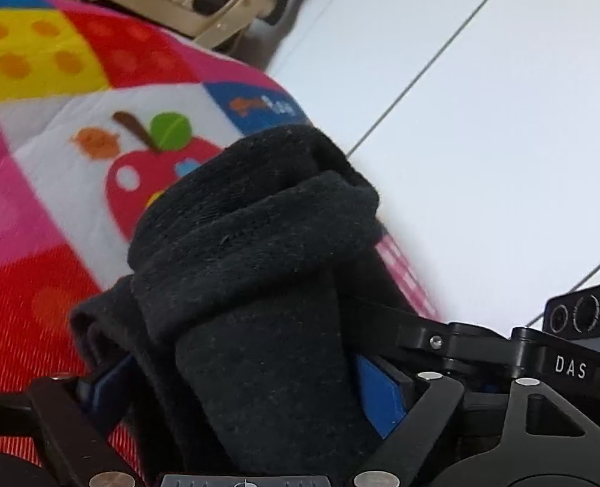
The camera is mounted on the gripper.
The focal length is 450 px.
Checking: how far is the spot at <341, 55> from my camera right now (mm)? Format: JSON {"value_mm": 769}
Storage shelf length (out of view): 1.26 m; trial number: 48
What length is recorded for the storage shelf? The recorded length of the storage shelf is 1.26 m.
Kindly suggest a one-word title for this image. Grasping
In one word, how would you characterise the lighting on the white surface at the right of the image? Bright
When you look at this picture and think about how far things are from the camera, which would you say is nearer, the spot at <469, 46> or the rolled black garment @ <259, 280>? Format: JSON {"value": "rolled black garment @ <259, 280>"}
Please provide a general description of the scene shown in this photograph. A robotic gripper with dark arms and blue pads is positioned around a folded piece of dark fabric. The fabric lies over a brightly coloured patterned cloth that includes an apple design. A white surface with thin dark lines is visible on the right.
distance from camera to the spot at <358, 24> (mm)? Format: JSON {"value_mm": 750}
